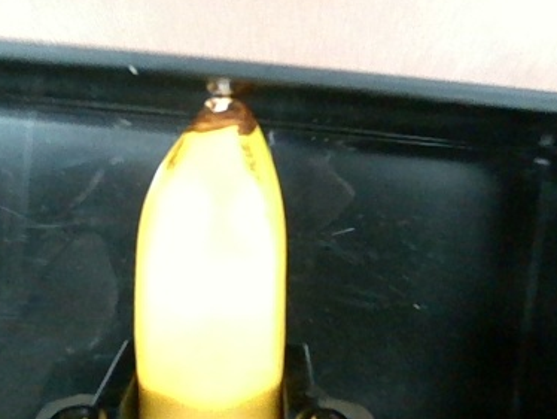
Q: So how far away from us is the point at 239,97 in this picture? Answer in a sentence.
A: I'd say 5.9in.
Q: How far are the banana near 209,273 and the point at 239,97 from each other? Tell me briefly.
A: ~1.8in
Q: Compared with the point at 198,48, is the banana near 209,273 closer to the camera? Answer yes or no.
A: Yes.
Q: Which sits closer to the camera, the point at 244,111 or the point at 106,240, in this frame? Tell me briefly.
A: The point at 244,111, I think.
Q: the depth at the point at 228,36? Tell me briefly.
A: Roughly 8.3in.
